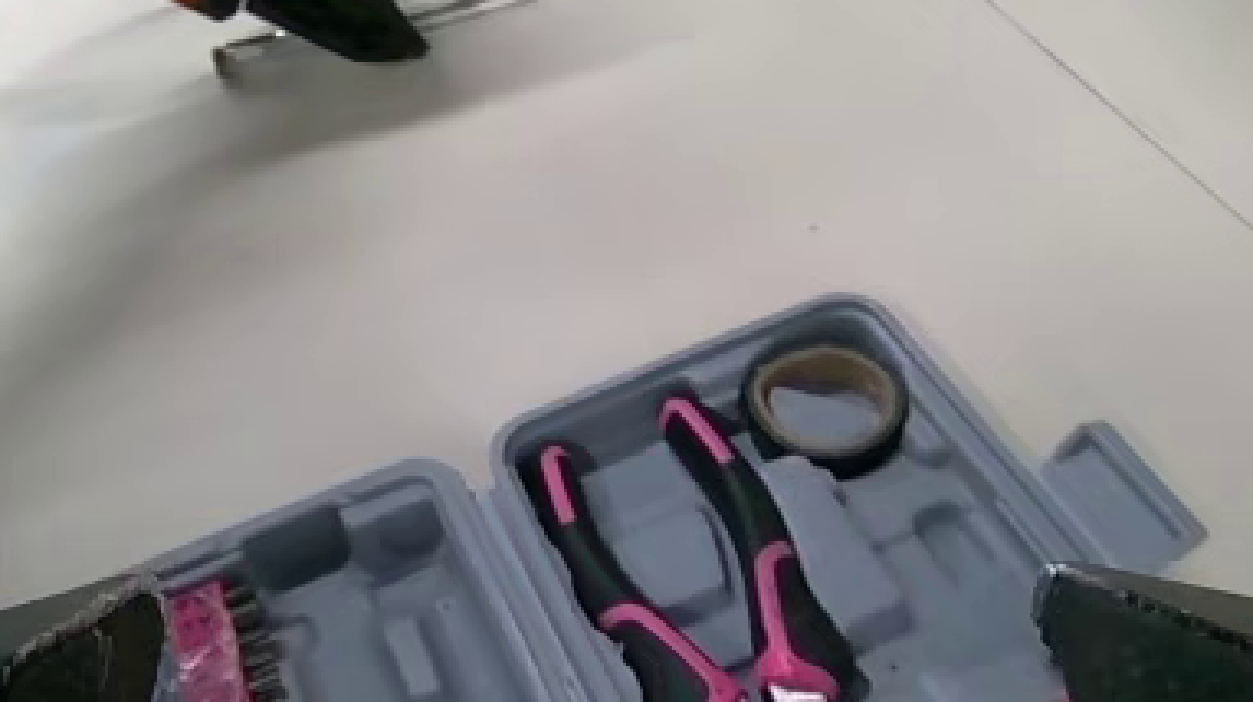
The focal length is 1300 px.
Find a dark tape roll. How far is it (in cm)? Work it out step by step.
Location: (818, 369)
Edge pixels: (753, 372), (901, 436)
Apparent span = √((901 − 753)² + (436 − 372)²) = 161 px
Real span ≈ 4.4 cm
Distance = focal length × real span ÷ apparent span = 1300 × 4.4 ÷ 161 = 35.5 cm
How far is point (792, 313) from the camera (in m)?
0.363
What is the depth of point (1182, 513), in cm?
30.4
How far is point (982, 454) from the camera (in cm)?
33.3
